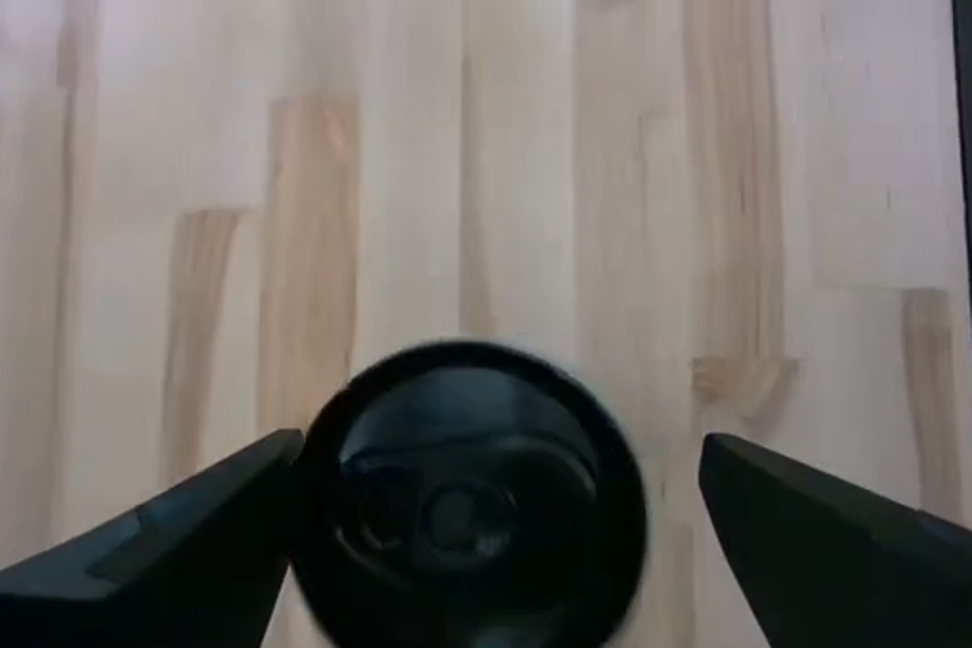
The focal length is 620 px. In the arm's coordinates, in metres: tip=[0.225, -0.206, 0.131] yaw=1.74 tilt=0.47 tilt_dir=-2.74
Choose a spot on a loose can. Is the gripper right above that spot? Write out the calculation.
Loose can: at (472, 517)
Going straight down, the gripper lands at: (505, 457)
Offset right in the picture ≈ -0.004 m
Offset up in the picture ≈ -0.007 m
Picture right, in the arm's axes = (cos(yaw), sin(yaw)) = (cos(1.74), sin(1.74)) = (-0.168, 0.986)
Picture up, in the arm's axes = (-sin(yaw), cos(yaw)) = (-0.986, -0.168)
Move = offset right × picture right + offset up × picture up = -0.004 × (-0.168, 0.986) + (-0.007) × (-0.986, -0.168) = (0.008, -0.003) m
New position = tip + move = (0.225, -0.206) + (0.008, -0.003) = (0.233, -0.209) m
Length of the move = √(0.008² + (-0.003)²) = 0.009 m
Lined up (within 0.02 m)? 0.009 < 0.02, so yes
